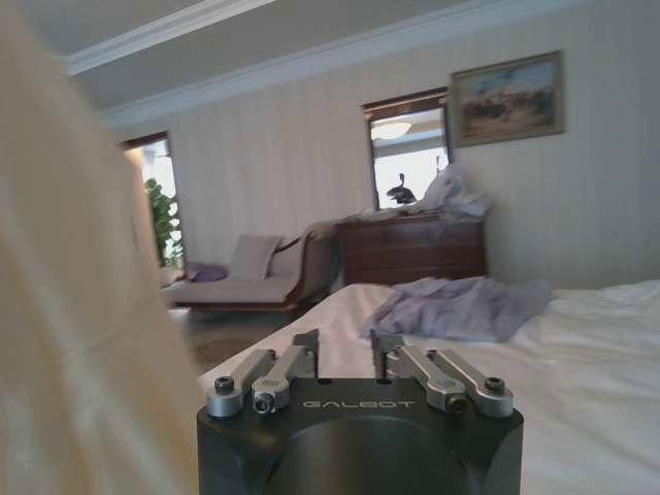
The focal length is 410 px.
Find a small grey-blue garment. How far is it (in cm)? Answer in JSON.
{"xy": [454, 307], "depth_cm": 112.7}
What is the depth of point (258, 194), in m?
4.170
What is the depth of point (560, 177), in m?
3.065
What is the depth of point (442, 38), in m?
3.264
